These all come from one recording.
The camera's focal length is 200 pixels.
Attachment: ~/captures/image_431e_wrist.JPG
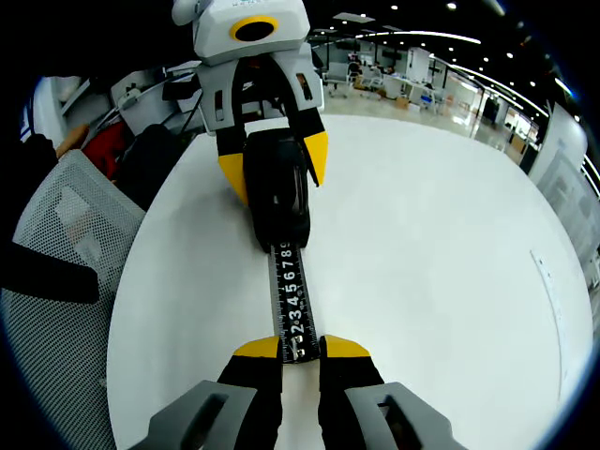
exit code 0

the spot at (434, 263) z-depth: 157 mm.
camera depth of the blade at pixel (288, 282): 143 mm.
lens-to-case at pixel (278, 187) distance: 139 mm.
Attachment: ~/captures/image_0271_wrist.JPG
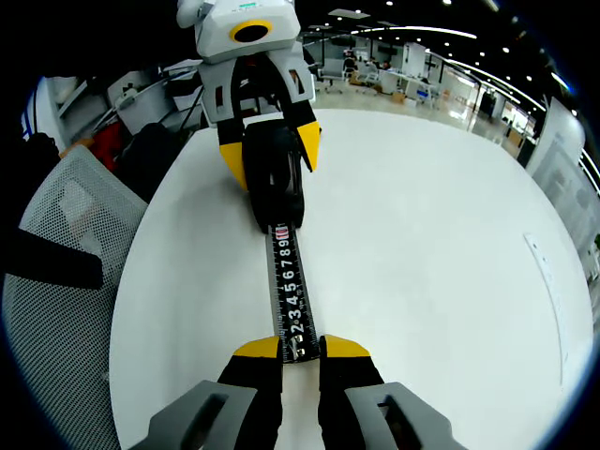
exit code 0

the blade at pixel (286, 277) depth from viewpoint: 146 mm.
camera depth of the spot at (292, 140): 151 mm.
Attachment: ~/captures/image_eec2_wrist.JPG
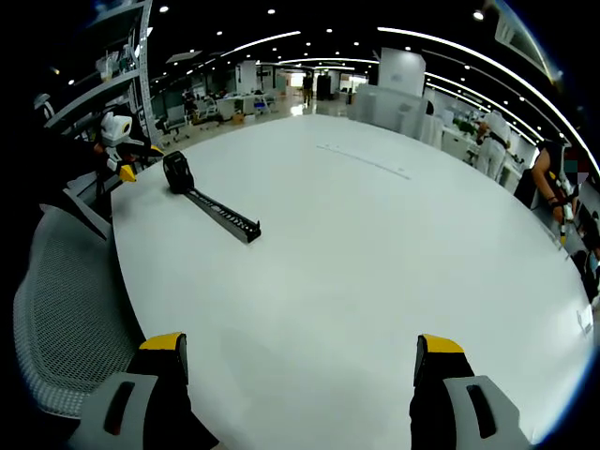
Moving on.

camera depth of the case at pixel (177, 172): 344 mm.
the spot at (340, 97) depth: 4729 mm.
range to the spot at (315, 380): 147 mm.
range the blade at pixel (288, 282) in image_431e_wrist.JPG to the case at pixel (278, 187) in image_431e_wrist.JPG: 70 mm.
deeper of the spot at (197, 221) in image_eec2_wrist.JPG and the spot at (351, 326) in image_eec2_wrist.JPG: The spot at (197, 221) in image_eec2_wrist.JPG.
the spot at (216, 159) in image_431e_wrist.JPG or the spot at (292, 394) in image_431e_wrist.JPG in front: The spot at (292, 394) in image_431e_wrist.JPG.
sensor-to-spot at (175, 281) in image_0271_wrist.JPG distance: 159 mm.
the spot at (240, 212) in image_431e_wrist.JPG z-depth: 212 mm.
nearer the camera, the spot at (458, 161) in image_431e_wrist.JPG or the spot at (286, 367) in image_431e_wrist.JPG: The spot at (286, 367) in image_431e_wrist.JPG.
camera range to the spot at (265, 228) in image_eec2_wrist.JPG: 282 mm.
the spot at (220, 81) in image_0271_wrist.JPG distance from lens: 119 mm.
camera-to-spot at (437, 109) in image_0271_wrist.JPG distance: 2868 mm.
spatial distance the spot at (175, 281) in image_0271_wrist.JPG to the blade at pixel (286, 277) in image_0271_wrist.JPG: 110 mm.
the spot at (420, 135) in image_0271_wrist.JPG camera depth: 337 mm.
